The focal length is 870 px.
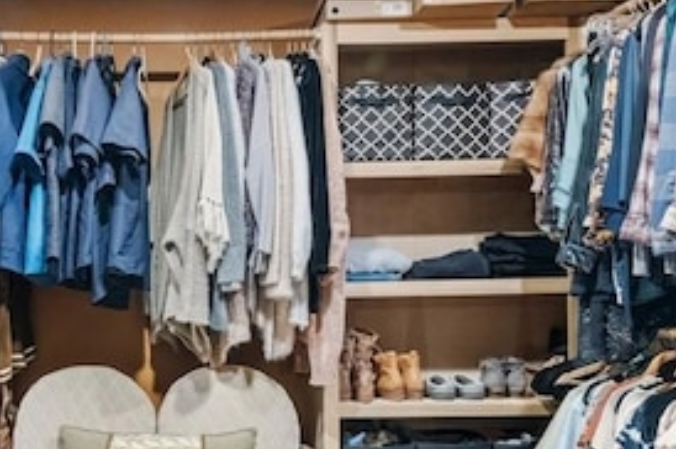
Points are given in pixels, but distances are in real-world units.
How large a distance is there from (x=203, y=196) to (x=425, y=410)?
1157 mm

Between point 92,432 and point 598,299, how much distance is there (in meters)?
1.73

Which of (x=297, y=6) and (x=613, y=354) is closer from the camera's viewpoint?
(x=613, y=354)

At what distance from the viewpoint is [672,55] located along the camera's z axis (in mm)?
2498

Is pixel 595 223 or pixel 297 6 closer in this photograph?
pixel 595 223

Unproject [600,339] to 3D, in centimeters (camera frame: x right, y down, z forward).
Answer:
(86, 40, 313)

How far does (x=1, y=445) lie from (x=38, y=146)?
3.73ft

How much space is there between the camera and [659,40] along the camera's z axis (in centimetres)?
261

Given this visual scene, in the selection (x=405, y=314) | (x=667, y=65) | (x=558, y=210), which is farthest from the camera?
(x=405, y=314)

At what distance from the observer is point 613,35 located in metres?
2.96

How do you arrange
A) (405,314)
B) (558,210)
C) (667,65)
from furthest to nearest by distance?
(405,314) > (558,210) > (667,65)

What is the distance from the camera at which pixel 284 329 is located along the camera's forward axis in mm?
2917

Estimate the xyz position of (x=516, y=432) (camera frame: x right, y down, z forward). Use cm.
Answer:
(69, 83, 359)

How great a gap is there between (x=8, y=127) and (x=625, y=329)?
210 centimetres

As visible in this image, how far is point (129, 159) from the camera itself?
9.19ft

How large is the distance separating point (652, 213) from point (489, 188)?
1.25 m

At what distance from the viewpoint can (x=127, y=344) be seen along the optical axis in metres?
3.36

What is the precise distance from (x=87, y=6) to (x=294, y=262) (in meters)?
1.46

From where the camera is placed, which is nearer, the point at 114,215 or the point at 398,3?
the point at 114,215

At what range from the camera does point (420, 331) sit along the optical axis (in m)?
3.60

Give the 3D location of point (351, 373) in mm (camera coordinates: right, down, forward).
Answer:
(43, 552, 3244)

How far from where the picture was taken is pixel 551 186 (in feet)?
10.2

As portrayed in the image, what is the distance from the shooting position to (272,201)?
9.26 feet
